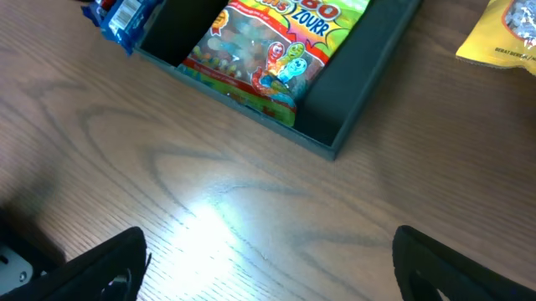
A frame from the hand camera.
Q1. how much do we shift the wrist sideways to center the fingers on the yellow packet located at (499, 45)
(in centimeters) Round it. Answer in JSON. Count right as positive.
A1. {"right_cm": 20}

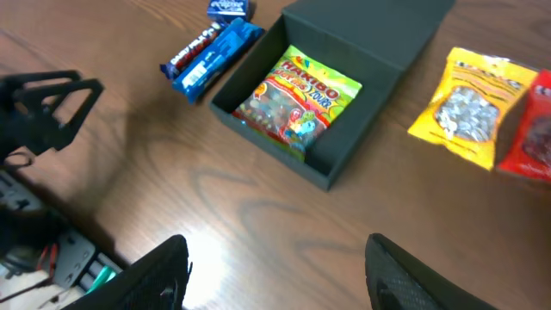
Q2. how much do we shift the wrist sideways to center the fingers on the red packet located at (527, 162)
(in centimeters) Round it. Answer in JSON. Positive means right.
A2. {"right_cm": 33}

